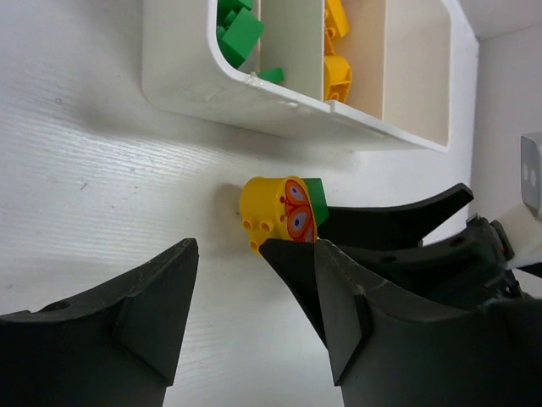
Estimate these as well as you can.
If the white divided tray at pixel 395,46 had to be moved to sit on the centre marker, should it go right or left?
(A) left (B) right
A
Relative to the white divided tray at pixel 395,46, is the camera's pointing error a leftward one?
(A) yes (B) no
A
